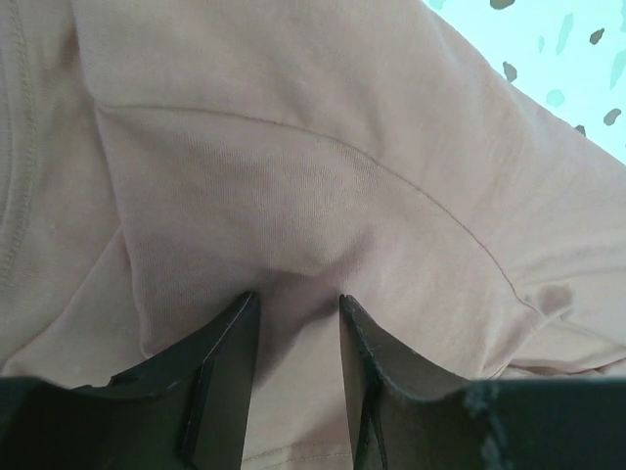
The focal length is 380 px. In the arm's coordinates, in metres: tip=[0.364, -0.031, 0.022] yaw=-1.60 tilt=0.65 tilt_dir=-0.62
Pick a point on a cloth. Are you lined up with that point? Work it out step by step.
Cloth: pixel (303, 152)
Going straight down, the gripper lands at: (294, 296)
Gap right in the image ≈ 0.004 m
Gap up in the image ≈ 0.056 m
Image right, in the arm's axes = (cos(yaw), sin(yaw)) = (cos(-1.60), sin(-1.60)) = (-0.029, -1.000)
Image up, in the arm's axes = (-sin(yaw), cos(yaw)) = (1.000, -0.029)
Move = gap right * image right + gap up * image up = 0.004 * (-0.029, -1.000) + 0.056 * (1.000, -0.029) = (0.056, -0.006) m
Goal = tip + move = (0.364, -0.031) + (0.056, -0.006) = (0.420, -0.037) m
Distance to move = sqrt(0.056^2 + (-0.006)^2) = 0.056 m
Lined up (within 0.02 m)? 0.056 >= 0.02, so no
